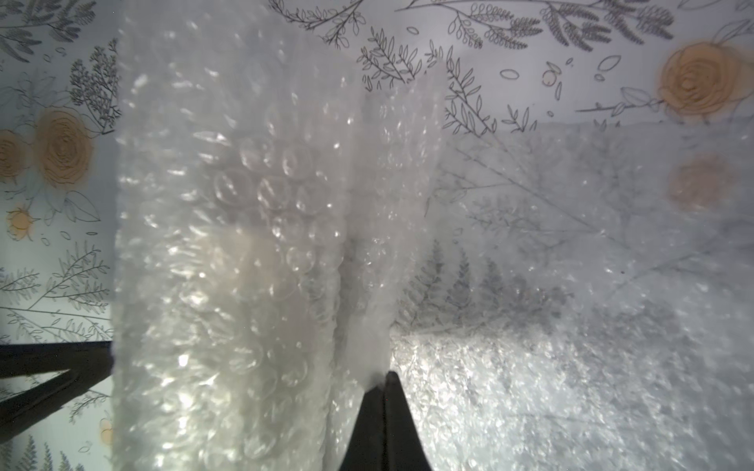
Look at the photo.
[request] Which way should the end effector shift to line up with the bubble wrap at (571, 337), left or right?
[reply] Right.
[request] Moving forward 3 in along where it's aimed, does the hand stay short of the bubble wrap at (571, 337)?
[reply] No.
